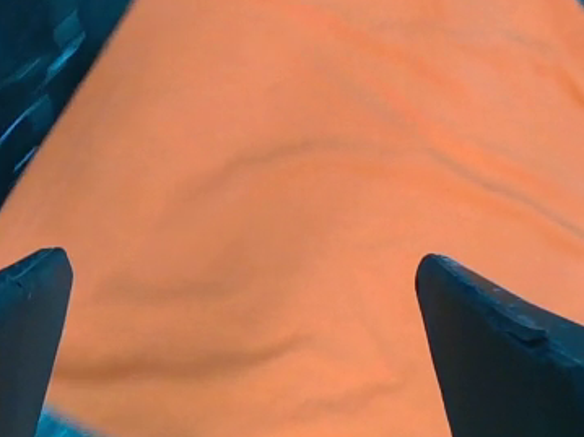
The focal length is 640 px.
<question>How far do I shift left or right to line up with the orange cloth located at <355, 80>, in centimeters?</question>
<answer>6.2 cm to the right, more or less.</answer>
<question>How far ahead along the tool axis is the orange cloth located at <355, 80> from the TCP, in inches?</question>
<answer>8.4 in or so.</answer>
